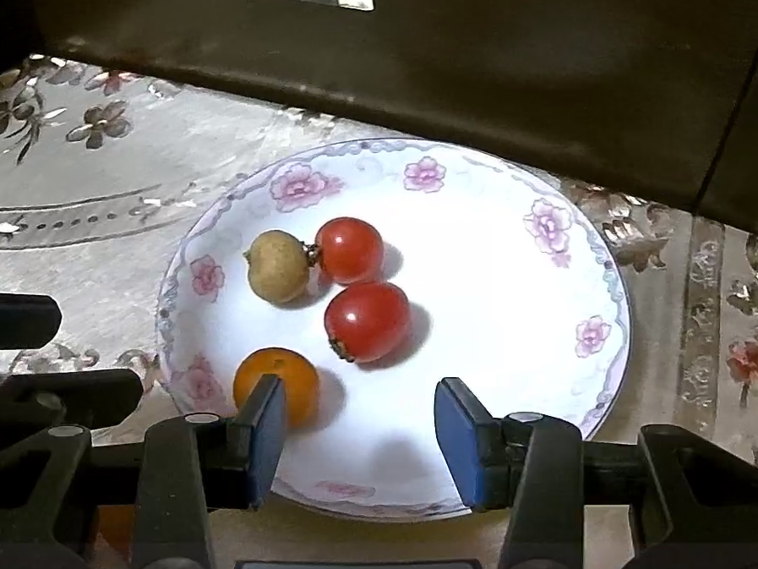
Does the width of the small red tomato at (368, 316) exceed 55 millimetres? No.
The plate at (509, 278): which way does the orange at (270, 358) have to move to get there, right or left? Right.
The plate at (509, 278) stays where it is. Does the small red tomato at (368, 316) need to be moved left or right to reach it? Right.
